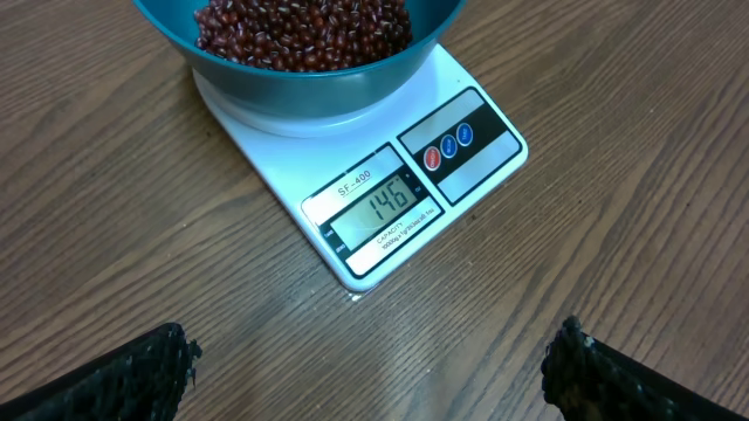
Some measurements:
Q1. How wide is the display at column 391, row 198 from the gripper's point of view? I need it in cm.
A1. 2.1

